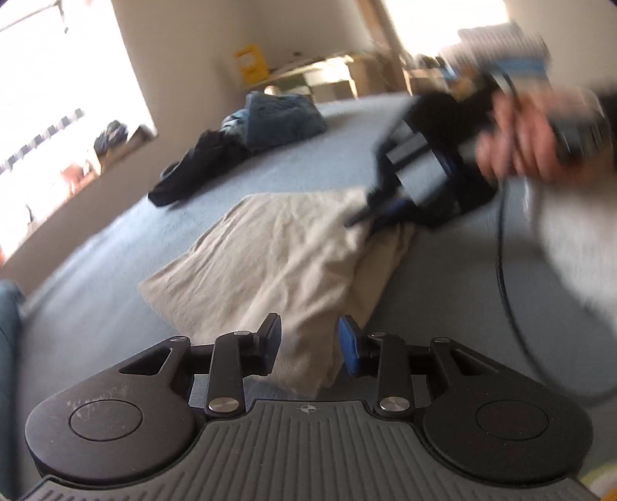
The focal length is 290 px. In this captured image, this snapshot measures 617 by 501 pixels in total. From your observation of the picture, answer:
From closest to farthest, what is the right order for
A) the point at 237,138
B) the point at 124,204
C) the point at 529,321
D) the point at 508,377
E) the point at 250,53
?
the point at 508,377
the point at 529,321
the point at 237,138
the point at 124,204
the point at 250,53

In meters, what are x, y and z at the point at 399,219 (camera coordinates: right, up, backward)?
(0.077, 0.030, -0.242)

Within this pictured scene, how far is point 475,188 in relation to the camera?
8.55 inches

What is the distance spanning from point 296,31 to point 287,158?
1829 millimetres

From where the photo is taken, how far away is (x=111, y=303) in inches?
15.70

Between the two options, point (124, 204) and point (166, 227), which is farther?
point (124, 204)

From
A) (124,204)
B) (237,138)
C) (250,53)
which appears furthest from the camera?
(250,53)

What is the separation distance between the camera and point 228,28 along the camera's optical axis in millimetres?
1614

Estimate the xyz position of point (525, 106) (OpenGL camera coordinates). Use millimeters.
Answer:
(154, 106, -144)

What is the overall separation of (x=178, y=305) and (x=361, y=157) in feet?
1.330

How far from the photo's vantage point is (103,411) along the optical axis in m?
0.048

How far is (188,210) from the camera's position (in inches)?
23.27

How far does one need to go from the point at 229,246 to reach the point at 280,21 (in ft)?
7.477

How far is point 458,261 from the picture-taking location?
0.253 meters

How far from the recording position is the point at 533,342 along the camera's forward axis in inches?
6.43

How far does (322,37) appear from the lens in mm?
1673

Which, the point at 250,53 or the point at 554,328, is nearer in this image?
the point at 554,328

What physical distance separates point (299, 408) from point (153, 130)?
5.923 feet

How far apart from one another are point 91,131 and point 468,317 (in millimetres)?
2437

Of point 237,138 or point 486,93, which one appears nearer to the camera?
point 486,93

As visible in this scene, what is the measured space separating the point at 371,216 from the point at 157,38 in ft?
6.365

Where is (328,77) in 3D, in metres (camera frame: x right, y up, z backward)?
(0.107, 1.053, -1.496)

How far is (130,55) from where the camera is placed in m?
1.149
